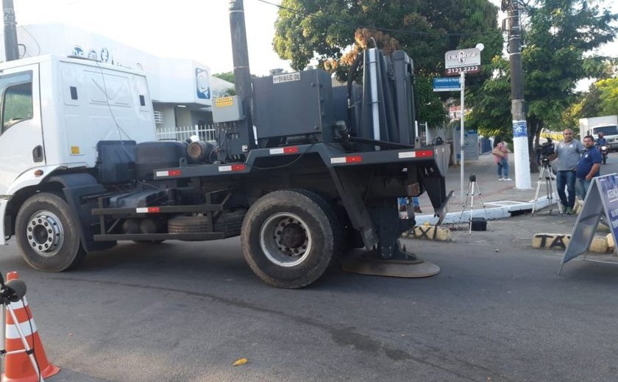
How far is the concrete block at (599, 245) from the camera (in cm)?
736.3
